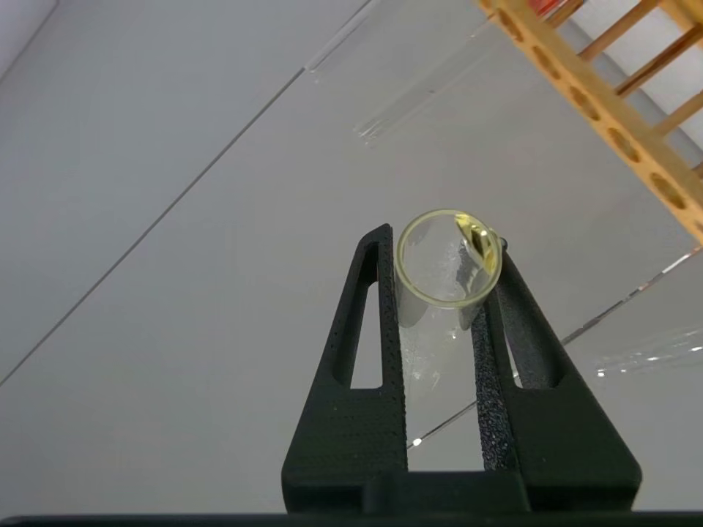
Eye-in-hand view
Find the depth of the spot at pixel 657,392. approx. 14.9 in
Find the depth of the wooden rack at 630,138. approx. 8.1 in
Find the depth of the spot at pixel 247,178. approx. 21.5 in
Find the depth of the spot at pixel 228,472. approx. 21.2 in
